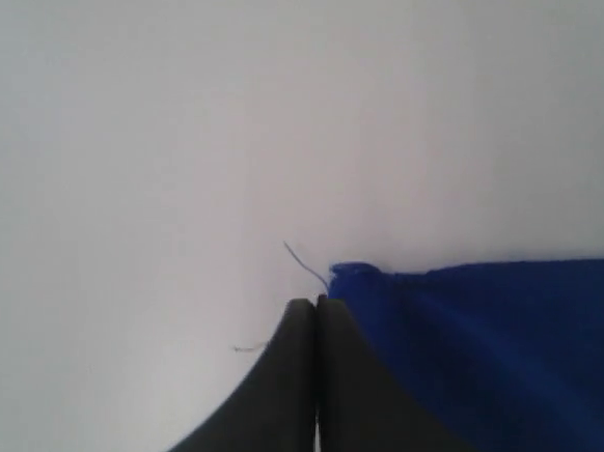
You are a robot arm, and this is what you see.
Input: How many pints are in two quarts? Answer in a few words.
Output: Four pints
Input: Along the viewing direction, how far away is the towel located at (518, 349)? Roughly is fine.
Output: about 182 millimetres
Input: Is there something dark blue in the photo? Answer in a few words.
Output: Yes, there is.
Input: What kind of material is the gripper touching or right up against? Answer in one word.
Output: Fabric
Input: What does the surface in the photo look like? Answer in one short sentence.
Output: It is a plain, pale, smooth surface.
